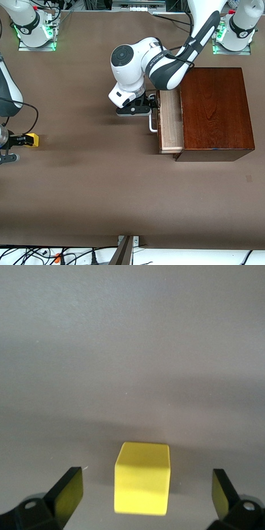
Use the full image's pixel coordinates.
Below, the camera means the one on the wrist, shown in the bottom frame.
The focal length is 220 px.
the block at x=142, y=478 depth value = 7.8 inches
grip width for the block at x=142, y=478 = 2.0 inches
